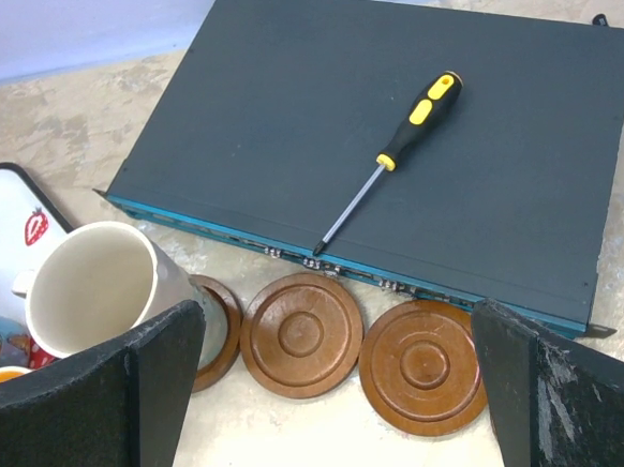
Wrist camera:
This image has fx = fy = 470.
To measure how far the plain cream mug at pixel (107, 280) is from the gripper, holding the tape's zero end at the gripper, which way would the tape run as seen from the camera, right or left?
left
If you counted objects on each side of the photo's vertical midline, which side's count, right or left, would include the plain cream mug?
left
